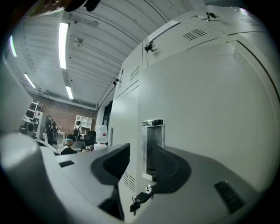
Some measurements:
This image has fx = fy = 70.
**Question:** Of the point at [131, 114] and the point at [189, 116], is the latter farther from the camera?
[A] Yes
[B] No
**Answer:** [B] No

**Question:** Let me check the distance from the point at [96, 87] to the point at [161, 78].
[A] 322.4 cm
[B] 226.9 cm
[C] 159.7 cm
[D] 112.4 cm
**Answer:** [A] 322.4 cm

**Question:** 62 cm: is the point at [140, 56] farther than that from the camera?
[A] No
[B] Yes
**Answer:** [A] No

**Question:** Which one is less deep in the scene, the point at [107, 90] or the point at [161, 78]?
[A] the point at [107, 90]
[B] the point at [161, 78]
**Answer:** [B] the point at [161, 78]

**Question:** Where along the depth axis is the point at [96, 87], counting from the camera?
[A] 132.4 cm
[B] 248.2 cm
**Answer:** [B] 248.2 cm

